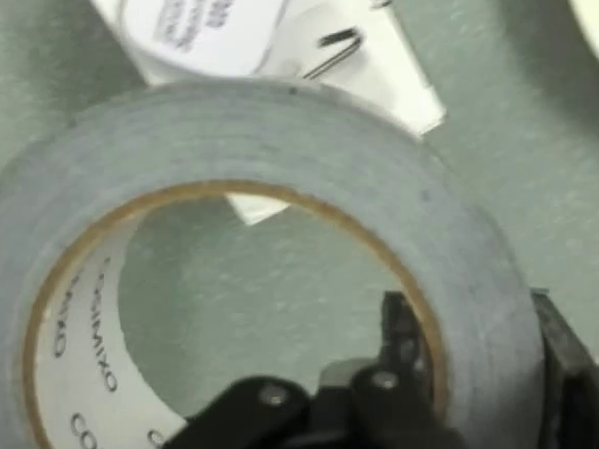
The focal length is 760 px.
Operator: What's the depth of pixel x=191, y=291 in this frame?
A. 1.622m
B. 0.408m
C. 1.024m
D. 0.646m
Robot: B
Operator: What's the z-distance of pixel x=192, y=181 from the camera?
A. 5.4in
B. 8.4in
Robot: A
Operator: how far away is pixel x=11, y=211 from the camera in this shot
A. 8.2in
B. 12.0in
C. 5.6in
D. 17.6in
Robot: C
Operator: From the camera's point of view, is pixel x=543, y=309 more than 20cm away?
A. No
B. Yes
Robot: A
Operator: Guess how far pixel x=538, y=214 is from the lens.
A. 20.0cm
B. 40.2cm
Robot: B
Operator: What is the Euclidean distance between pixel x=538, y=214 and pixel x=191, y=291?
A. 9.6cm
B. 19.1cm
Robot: B
